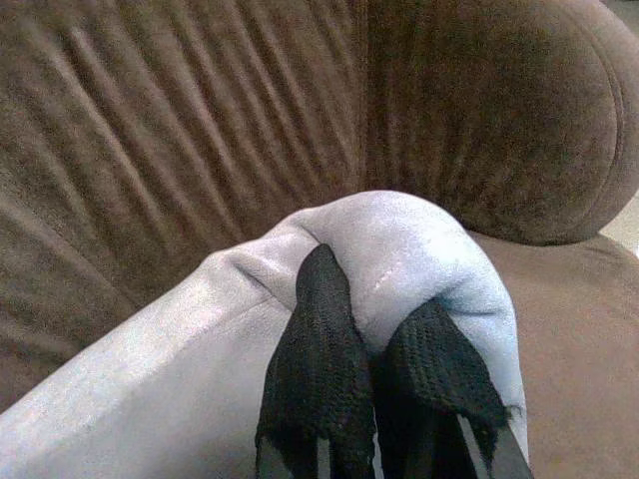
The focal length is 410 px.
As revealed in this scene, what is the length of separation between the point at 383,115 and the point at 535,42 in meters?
0.167

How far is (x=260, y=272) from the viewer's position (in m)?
0.120

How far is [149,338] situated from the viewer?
0.123 metres

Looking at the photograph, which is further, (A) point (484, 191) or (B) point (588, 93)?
(A) point (484, 191)

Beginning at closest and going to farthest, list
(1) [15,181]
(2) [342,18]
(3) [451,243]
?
(3) [451,243] → (1) [15,181] → (2) [342,18]

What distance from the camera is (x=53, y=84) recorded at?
376 millimetres

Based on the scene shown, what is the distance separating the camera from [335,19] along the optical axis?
0.445m

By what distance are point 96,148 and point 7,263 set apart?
0.433 ft

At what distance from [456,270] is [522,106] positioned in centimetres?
40.8

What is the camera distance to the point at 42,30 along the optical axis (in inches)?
14.58

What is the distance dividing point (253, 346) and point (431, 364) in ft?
0.203

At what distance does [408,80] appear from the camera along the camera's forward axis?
45.1cm

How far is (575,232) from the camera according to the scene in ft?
1.465

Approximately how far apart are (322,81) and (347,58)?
0.125ft

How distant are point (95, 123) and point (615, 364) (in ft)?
1.736

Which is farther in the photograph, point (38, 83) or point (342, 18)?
point (342, 18)

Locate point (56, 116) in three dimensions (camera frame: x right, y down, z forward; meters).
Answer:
(-0.250, -0.115, 0.379)

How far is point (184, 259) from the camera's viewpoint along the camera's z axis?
0.474 m

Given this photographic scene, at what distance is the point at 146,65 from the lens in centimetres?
40.7

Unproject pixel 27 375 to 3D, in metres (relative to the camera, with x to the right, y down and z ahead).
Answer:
(-0.259, 0.121, 0.354)

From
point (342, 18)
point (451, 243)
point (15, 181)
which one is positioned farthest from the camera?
point (342, 18)

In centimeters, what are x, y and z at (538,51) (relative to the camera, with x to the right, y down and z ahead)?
(21.2, -18.2, 38.8)

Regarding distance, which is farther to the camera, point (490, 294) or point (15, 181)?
point (15, 181)
